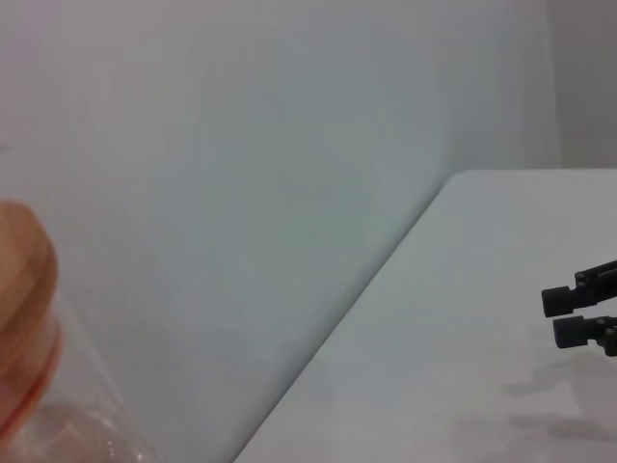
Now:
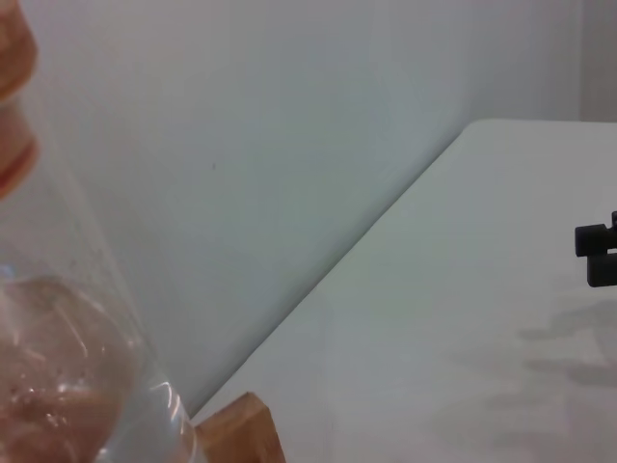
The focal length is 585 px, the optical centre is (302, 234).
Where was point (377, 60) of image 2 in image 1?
[357, 131]
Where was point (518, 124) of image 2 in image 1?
[496, 176]
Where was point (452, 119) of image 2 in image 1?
[433, 174]
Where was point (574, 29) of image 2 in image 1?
[547, 74]
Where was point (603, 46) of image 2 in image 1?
[577, 87]
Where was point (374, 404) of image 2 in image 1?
out of view
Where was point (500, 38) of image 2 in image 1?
[474, 93]
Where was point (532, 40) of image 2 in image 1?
[506, 91]
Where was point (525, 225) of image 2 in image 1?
[507, 279]
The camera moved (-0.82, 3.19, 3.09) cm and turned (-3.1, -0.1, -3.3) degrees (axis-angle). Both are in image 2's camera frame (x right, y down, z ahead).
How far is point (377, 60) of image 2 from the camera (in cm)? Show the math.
Same point in image 1: (357, 131)
Lens distortion: small
With the camera's turn undone = (357, 131) rotated by (3.1, 0.1, 3.3) degrees = (365, 101)
Parallax in y = 101 - 60 = 41 px
Pixels from centre = 101 - 234 = -133 px
Depth = (focal length · move down - pixels from centre · move ahead) / parallax = (585 · 3.19 - (-133) · 3.09) / 41 = (1866.15 - (-410.97)) / 41 = 2277.12 / 41 = 55.5 cm
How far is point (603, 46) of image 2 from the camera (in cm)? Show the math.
Same point in image 1: (577, 87)
Lens distortion: small
With the camera's turn undone = (577, 87) rotated by (3.1, 0.1, 3.3) degrees = (591, 69)
Parallax in y = 69 - 46 = 23 px
Pixels from centre = 69 - 234 = -165 px
Depth = (focal length · move down - pixels from centre · move ahead) / parallax = (585 · 3.19 - (-165) · 3.09) / 23 = (1866.15 - (-509.85)) / 23 = 2376 / 23 = 103.3 cm
